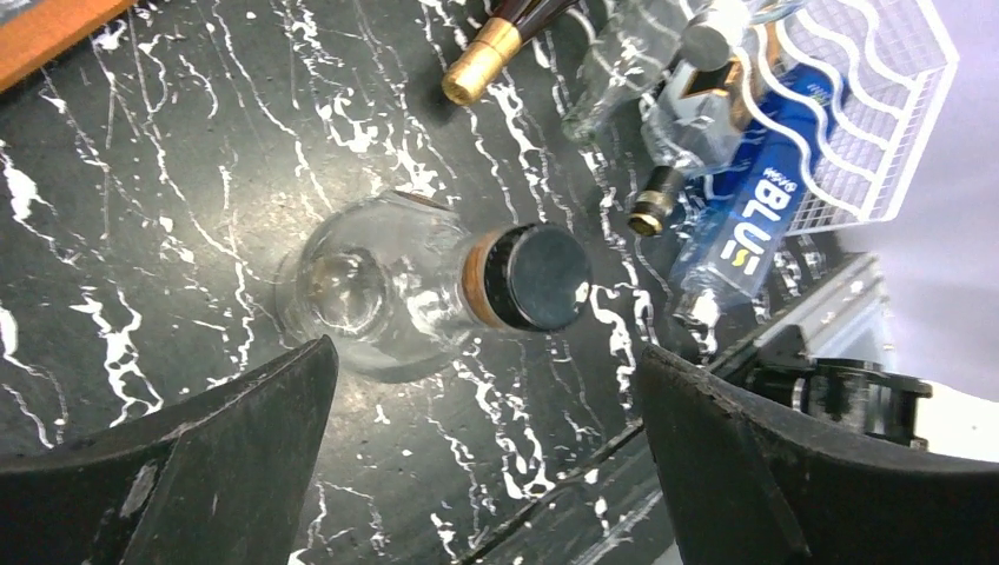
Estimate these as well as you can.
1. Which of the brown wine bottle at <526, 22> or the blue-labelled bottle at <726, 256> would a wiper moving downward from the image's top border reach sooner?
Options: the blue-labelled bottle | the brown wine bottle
the brown wine bottle
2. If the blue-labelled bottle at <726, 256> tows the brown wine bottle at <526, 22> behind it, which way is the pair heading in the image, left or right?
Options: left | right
right
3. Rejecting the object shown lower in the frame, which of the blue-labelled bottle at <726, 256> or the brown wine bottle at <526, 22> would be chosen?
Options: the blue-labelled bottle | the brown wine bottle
the brown wine bottle
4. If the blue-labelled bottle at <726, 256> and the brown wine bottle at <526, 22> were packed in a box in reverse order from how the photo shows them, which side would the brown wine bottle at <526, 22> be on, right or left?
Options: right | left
right
